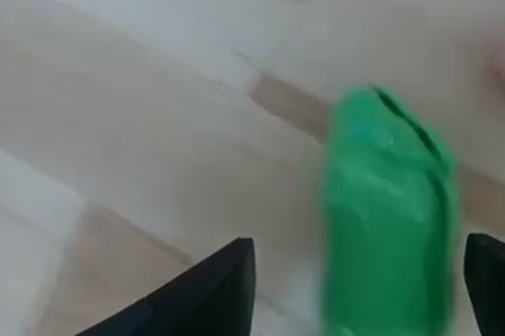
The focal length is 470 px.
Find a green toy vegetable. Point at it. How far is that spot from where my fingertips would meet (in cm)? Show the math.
Where the fingertips would meet: pixel (358, 257), depth ≈ 11.0 cm
Green toy vegetable: pixel (386, 250), depth ≈ 9.3 cm
Ahead = object depth - fingertip depth = 9.3 - 11.0 = -1.7 cm
Right of the fingertips ≈ 0.4 cm
Down from the fingertips ≈ -0.4 cm
Straight-line distance = √(ahead² + right² + down²) = √((-1.7)² + 0.4² + (-0.4)²) = 1.8 cm
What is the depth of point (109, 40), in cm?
12.2
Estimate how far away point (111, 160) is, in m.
0.12
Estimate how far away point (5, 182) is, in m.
0.13
